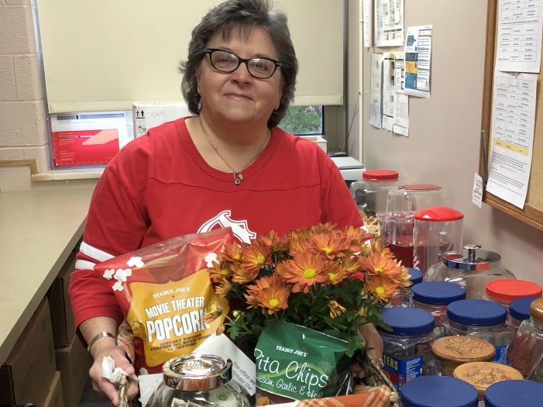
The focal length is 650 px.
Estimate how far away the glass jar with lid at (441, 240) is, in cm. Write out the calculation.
Edges: (424, 208), (424, 275)
Real span ≈ 20.8 cm
Span in pixels = 275 − 208 = 67 px
Depth = focal length × real span / span in pixels = 650 × 20.8 / 67 = 201.8 cm
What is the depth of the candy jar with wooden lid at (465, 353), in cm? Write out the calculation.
Edges: (432, 354), (495, 354)
Real span ≈ 11.8 cm
Span in pixels = 495 − 432 = 63 px
Depth = focal length × real span / span in pixels = 650 × 11.8 / 63 = 121.7 cm
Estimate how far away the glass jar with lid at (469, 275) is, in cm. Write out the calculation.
Edges: (424, 281), (514, 276)
Real span ≈ 23.5 cm
Span in pixels = √((514 − 424)² + (281 − 276)²) = 90 px
Depth = focal length × real span / span in pixels = 650 × 23.5 / 90 = 169.7 cm
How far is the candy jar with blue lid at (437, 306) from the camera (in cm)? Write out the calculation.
Edges: (437, 281), (437, 338)
Real span ≈ 13.0 cm
Span in pixels = 338 − 281 = 57 px
Depth = focal length × real span / span in pixels = 650 × 13.0 / 57 = 148.2 cm
